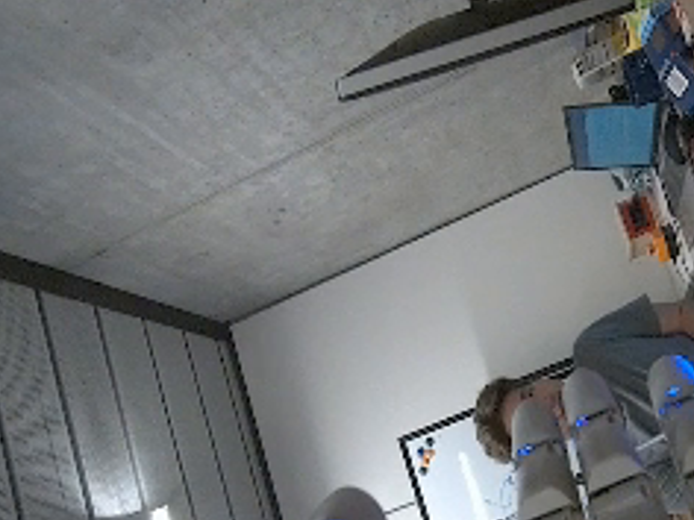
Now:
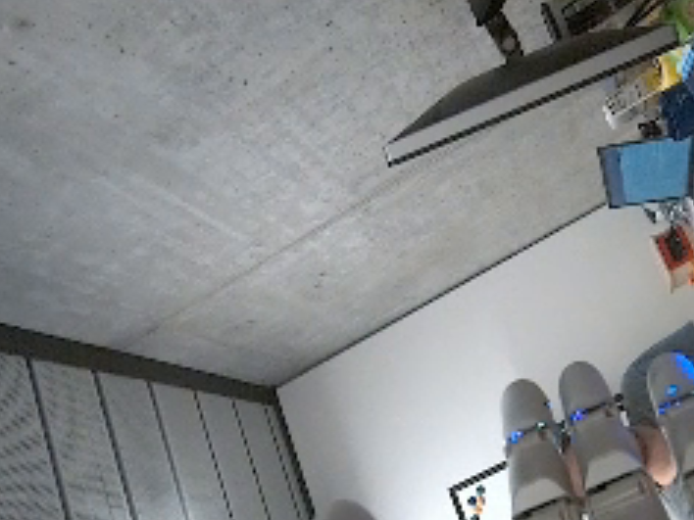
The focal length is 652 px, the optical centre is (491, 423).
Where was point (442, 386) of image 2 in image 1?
[400, 336]
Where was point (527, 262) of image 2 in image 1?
[493, 219]
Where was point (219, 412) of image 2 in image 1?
[169, 345]
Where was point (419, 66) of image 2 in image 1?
[387, 2]
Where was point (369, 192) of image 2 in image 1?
[332, 129]
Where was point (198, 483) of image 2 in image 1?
[144, 417]
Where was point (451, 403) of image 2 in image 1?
[410, 356]
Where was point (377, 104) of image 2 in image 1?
[344, 38]
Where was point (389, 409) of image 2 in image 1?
[345, 355]
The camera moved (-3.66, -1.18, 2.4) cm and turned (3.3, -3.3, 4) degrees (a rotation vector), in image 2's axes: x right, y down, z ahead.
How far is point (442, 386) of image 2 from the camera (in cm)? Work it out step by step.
Match in image 1: (400, 336)
Lens distortion: small, but non-square pixels can throw off triangulation
Depth ≈ 266.5 cm
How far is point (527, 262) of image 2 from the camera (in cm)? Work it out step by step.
Match in image 1: (493, 219)
Lens distortion: small, but non-square pixels can throw off triangulation
Depth ≈ 264.5 cm
